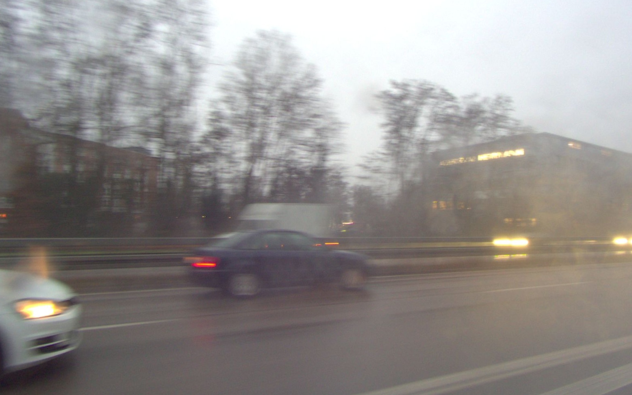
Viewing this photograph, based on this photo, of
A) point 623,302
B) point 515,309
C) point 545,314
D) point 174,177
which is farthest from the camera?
point 174,177

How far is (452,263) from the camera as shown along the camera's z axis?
15.1 m

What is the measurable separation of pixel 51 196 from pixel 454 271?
28.7m

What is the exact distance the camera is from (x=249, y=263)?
7.94 metres

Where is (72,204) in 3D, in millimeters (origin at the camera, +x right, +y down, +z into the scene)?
(-18589, 514, 29837)

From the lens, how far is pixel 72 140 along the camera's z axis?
2779 cm

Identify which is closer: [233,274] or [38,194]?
[233,274]

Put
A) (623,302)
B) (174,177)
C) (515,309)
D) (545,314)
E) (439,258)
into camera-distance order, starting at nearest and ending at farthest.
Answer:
(545,314) < (515,309) < (623,302) < (439,258) < (174,177)

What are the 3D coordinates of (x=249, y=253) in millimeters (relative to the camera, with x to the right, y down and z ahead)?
(-1348, 1087, 8009)

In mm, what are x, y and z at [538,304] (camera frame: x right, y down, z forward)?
(3982, 1845, 7250)

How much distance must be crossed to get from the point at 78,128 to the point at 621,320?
3406 centimetres

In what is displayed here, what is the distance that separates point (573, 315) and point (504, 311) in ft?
3.55

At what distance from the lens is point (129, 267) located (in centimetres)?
692

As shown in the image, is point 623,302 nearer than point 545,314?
No

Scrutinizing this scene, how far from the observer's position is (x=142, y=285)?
7.15 m

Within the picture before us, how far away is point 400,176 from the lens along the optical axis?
44499 mm

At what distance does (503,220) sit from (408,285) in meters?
41.4

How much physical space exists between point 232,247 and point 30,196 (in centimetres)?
2250

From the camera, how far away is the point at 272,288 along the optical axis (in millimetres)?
8204

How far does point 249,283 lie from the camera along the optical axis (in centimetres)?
802

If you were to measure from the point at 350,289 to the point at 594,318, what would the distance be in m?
4.42

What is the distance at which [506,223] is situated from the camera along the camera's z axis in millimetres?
46174

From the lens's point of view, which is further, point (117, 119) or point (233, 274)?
point (117, 119)
